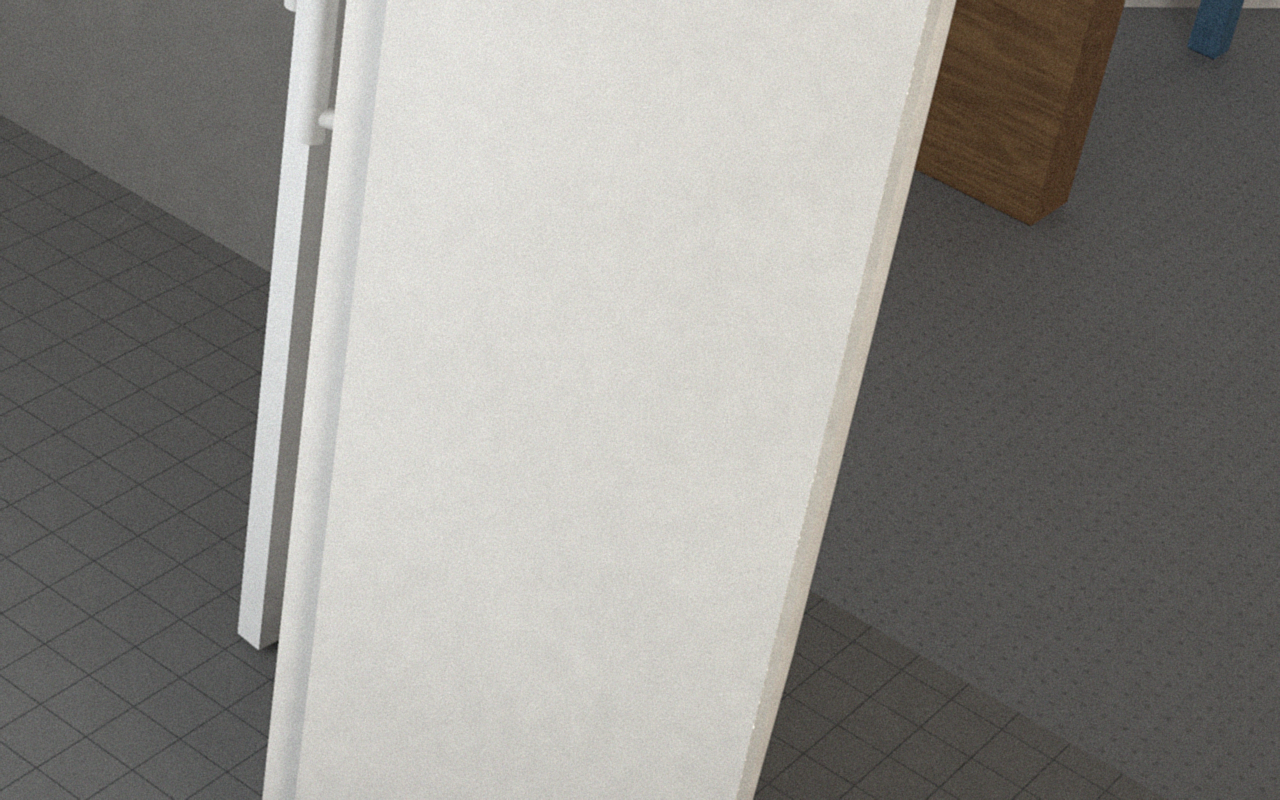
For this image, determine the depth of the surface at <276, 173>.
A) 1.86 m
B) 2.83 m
B) 2.83 m
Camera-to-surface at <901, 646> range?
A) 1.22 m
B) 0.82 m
A) 1.22 m
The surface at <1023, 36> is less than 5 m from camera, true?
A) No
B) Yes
B) Yes
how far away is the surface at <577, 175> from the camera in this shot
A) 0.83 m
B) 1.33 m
A) 0.83 m
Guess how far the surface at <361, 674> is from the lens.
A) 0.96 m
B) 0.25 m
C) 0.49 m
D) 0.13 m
A) 0.96 m
